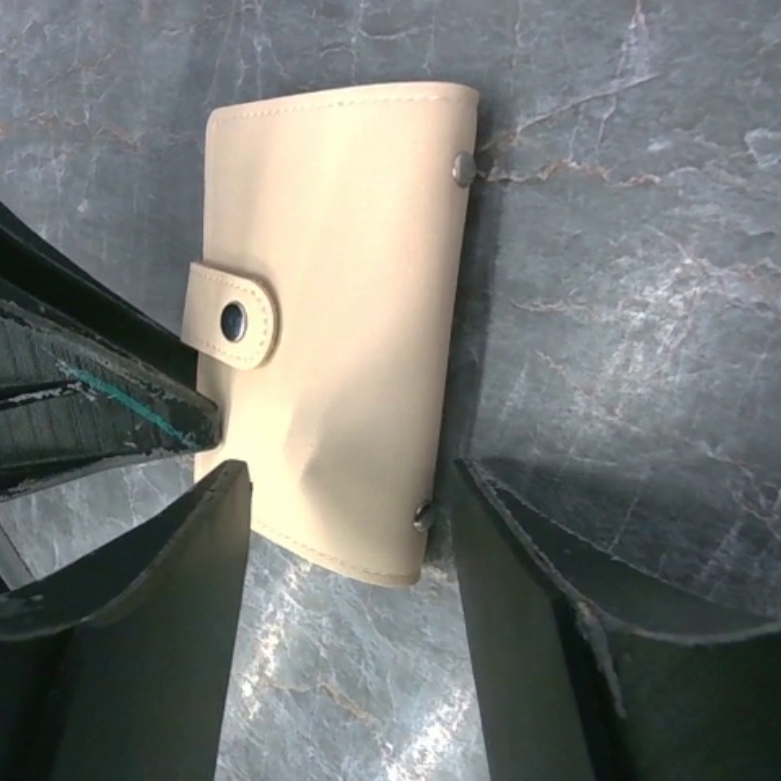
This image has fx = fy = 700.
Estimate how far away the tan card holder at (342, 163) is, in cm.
15.4
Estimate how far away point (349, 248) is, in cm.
14.7
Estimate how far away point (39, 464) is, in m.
0.173
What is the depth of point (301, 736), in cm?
19.4
